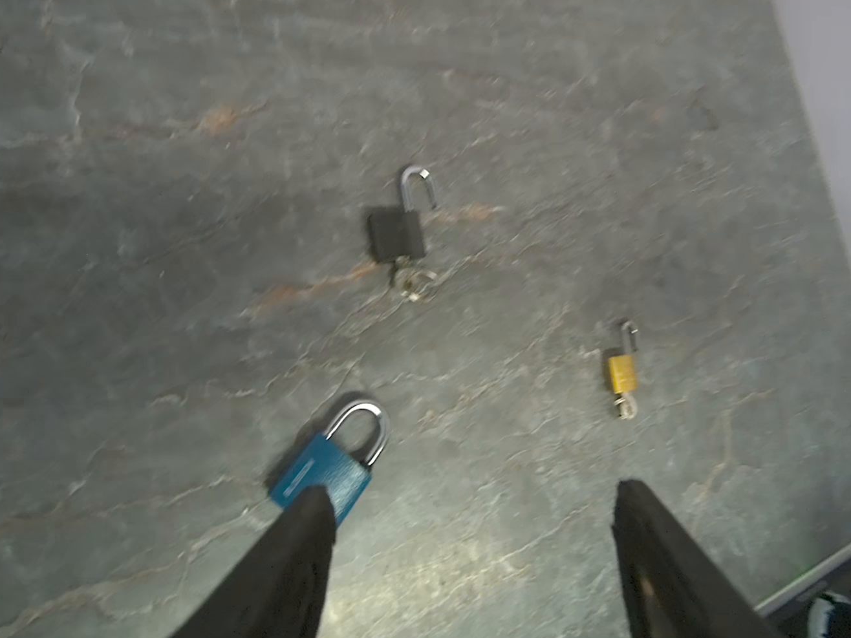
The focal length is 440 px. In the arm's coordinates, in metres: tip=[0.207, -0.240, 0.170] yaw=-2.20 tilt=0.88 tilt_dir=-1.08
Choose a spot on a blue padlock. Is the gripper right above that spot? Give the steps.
Blue padlock: at (323, 464)
Spot straight below the gripper: (327, 455)
Error right in the picture: about -0.002 m
Error up in the picture: about -0.004 m
Picture right, in the arm's axes = (cos(yaw), sin(yaw)) = (cos(-2.20), sin(-2.20)) = (-0.589, -0.808)
Picture up, in the arm's axes = (-sin(yaw), cos(yaw)) = (0.808, -0.589)
Move = error right * picture right + error up * picture up = -0.002 * (-0.589, -0.808) + (-0.004) * (0.808, -0.589) = (-0.002, 0.004) m
Target = tip + move = (0.207, -0.240) + (-0.002, 0.004) = (0.205, -0.236) m
Distance to move = sqrt((-0.002)^2 + 0.004^2) = 0.004 m
Lined up (within 0.02 m)? 0.004 < 0.02, so yes
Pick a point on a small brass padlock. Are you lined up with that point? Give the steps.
Small brass padlock: at (620, 364)
Spot straight below the gripper: (327, 455)
Error right in the picture: about 0.207 m
Error up in the picture: about 0.049 m
Picture right, in the arm's axes = (cos(yaw), sin(yaw)) = (cos(-2.20), sin(-2.20)) = (-0.589, -0.808)
Picture up, in the arm's axes = (-sin(yaw), cos(yaw)) = (0.808, -0.589)
Move = error right * picture right + error up * picture up = 0.207 * (-0.589, -0.808) + 0.049 * (0.808, -0.589) = (-0.082, -0.196) m
Target = tip + move = (0.207, -0.240) + (-0.082, -0.196) = (0.125, -0.436) m
Distance to move = sqrt((-0.082)^2 + (-0.196)^2) = 0.212 m
Lined up (within 0.02 m)? 0.212 >= 0.02, so no
